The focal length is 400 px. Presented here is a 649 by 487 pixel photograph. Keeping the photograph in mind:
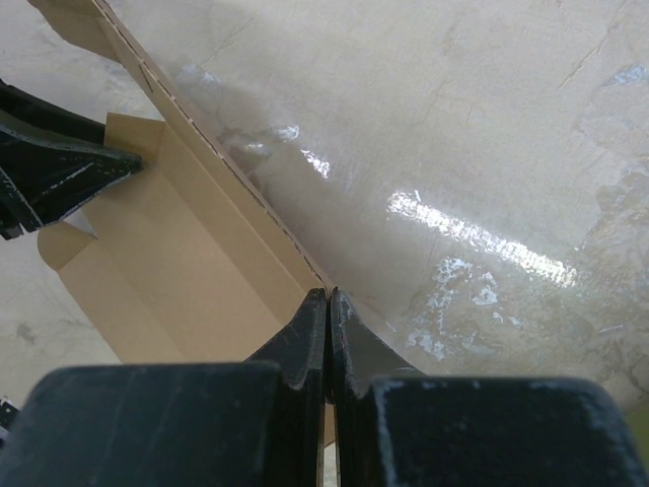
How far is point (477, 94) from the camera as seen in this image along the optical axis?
286 millimetres

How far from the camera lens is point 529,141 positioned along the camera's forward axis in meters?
0.28

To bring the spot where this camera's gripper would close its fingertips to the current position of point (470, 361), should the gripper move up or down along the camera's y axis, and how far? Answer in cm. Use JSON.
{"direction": "down", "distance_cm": 6.3}

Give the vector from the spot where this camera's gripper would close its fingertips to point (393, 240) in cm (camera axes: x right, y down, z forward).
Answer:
(4.7, -2.4, 15.0)

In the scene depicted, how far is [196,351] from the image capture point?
326mm

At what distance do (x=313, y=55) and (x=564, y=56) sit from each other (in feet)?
0.59

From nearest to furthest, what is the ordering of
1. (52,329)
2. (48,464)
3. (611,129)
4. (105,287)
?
(48,464) < (611,129) < (105,287) < (52,329)

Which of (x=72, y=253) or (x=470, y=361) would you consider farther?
(x=72, y=253)

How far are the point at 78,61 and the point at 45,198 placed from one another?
0.566 feet

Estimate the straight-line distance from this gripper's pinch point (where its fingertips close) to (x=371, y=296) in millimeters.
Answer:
157

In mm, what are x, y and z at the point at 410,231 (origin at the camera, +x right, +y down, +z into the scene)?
(58, -13, 296)

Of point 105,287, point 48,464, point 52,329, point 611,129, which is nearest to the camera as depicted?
point 48,464

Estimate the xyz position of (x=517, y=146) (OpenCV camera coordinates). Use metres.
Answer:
(0.131, -0.073, 0.280)

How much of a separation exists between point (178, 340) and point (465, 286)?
0.23 meters

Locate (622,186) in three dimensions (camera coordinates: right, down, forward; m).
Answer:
(0.196, -0.043, 0.267)

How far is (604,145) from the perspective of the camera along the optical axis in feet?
0.88

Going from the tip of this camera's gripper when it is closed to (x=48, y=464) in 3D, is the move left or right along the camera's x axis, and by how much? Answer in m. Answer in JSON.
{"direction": "left", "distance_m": 0.020}

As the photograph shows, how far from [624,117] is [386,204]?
17.0cm

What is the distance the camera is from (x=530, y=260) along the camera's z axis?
0.28 m

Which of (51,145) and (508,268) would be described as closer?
(51,145)

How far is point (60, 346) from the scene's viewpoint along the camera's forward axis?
0.36 meters

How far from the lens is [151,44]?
1.111 feet

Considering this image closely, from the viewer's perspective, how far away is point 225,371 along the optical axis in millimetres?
34

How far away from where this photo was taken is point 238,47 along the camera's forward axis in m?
0.32

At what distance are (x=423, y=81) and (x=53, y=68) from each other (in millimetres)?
331

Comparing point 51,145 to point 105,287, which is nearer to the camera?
point 51,145

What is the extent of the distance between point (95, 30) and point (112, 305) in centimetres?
21.1
